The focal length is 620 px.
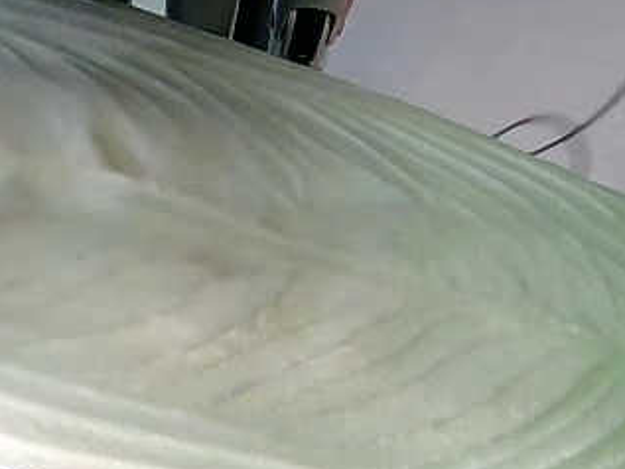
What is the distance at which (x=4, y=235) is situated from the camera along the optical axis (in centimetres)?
7.9

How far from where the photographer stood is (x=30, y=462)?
9.1 cm

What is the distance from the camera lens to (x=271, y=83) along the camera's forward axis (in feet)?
0.338

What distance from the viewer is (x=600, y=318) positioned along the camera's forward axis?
12.2 cm

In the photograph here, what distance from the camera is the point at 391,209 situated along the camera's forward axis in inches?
4.10

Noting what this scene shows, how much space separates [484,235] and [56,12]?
0.253 ft

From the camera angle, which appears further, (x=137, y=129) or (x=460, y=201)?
(x=460, y=201)

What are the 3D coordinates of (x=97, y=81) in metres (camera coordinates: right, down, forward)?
(-0.029, -0.021, 0.084)

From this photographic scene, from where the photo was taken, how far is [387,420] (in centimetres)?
10.9

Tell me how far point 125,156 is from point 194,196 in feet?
0.035

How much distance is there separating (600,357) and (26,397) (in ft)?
0.312

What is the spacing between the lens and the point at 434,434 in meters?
0.113

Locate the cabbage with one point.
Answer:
(306, 343)

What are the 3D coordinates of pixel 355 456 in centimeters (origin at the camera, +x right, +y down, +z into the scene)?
(0.7, 3.8, 11.0)

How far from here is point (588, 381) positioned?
119mm

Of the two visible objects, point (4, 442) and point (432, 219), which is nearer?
point (4, 442)
